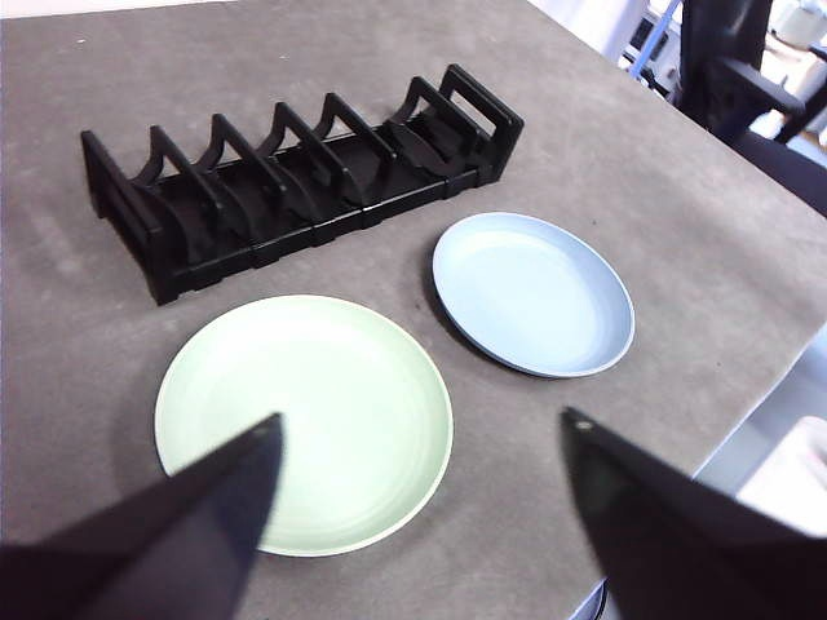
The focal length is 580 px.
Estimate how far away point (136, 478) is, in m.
0.371
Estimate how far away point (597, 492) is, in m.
0.111
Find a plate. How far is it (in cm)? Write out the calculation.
Pixel: (357, 390)
Endpoints: (199, 331), (417, 509)
Span in pixels = sqrt((417 - 199)^2 + (509 - 331)^2) = 281 px
Actual span ≈ 19.8 cm
Distance = focal length * actual span / span in pixels = 580 * 19.8 / 281 = 40.9 cm
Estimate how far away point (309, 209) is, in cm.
52.7
